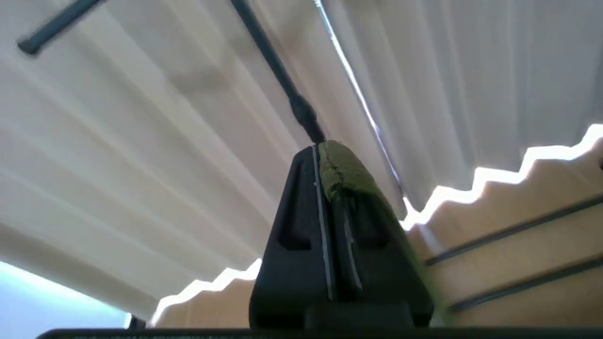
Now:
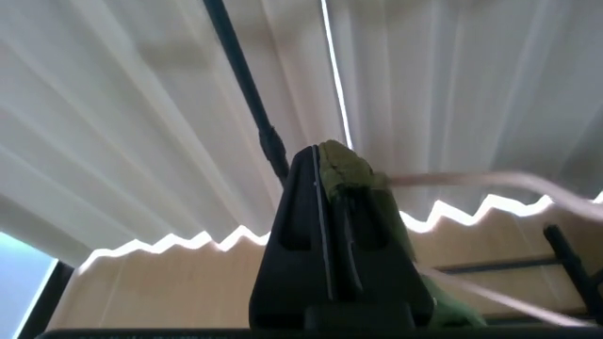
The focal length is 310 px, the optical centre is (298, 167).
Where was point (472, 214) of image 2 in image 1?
[517, 170]
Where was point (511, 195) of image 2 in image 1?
[551, 142]
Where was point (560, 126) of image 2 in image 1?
[576, 52]
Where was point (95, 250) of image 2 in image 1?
[162, 299]
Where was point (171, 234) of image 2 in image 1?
[227, 267]
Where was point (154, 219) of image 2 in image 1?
[210, 255]
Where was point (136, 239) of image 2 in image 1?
[196, 279]
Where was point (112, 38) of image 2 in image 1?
[149, 80]
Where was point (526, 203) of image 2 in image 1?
[571, 145]
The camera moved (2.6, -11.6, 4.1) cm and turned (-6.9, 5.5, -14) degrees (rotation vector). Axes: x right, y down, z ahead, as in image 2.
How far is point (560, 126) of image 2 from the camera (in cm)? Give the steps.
Match in image 1: (576, 52)
Lens distortion: small
Corrected for the turn = (576, 52) rotated by (6.9, -5.5, 14) degrees = (558, 85)
Disparity in y = 85 - 126 = -41 px
Pixels from centre = 85 - 167 = -82 px
Depth = (focal length · move down - pixels from centre · move ahead) / disparity = (310 · (-11.6) - (-82) · 4.1) / (-41) = (-3596 - (-336.2)) / (-41) = -3259.8 / (-41) = 79.5 cm
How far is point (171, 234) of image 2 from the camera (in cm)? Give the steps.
Match in image 1: (227, 267)
Lens distortion: small
Corrected for the turn = (227, 267) rotated by (6.9, -5.5, 14) degrees = (180, 206)
Disparity in y = 206 - 234 = -28 px
Pixels from centre = 206 - 167 = 39 px
Depth = (focal length · move down - pixels from centre · move ahead) / disparity = (310 · (-11.6) - 39 · 4.1) / (-28) = (-3596 - 159.9) / (-28) = -3755.9 / (-28) = 134.1 cm
